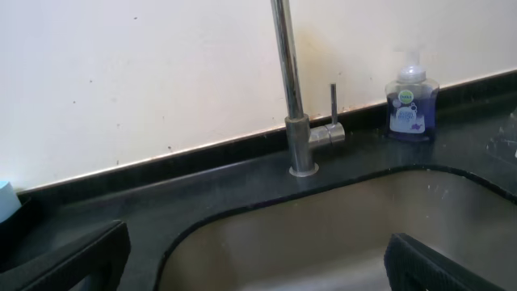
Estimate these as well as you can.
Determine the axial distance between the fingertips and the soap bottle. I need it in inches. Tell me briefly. 13.2 inches forward.
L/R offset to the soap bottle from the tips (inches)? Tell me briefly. About 9.2 inches right, I think.
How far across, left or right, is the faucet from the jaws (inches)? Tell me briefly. 2.6 inches right.
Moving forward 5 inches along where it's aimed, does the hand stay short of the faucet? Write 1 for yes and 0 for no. 1
